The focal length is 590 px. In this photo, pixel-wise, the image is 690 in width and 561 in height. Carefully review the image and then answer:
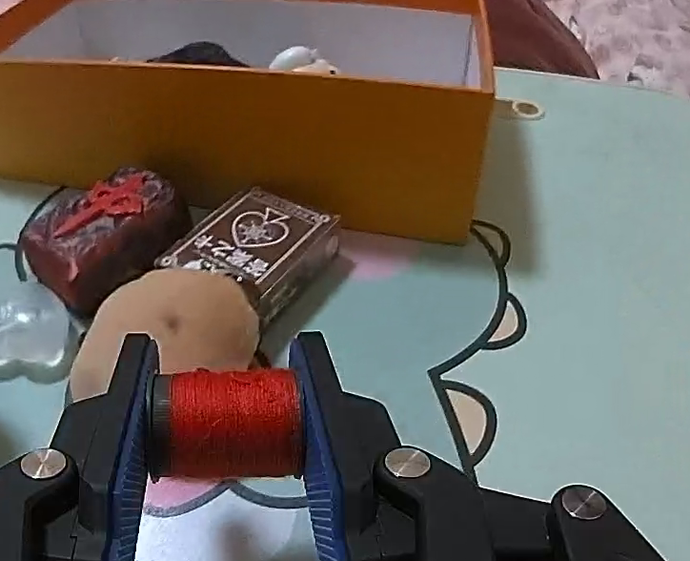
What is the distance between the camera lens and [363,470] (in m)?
0.08

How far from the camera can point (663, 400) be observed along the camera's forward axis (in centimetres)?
18.0

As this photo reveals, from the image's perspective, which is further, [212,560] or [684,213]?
[684,213]

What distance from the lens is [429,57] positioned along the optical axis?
29.6 cm

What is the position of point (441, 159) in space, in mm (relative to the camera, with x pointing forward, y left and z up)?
(202, -35, 41)

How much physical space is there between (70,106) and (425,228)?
15.0 cm

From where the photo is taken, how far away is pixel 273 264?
0.627ft

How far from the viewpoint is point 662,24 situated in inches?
27.17

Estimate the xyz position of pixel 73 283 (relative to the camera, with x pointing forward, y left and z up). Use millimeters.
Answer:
(181, 89, -3)

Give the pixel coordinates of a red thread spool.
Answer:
(225, 425)

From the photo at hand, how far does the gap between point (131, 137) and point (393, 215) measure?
10.8cm

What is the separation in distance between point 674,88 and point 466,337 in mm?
592

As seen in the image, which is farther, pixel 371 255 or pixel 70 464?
pixel 371 255

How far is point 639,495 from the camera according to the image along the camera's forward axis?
0.16 meters

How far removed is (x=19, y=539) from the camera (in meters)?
0.06

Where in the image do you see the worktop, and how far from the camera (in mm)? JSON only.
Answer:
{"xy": [604, 315], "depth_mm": 207}

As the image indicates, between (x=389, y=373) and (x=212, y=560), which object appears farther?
(x=389, y=373)

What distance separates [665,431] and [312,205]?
0.16m

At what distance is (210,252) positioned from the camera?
0.19 m
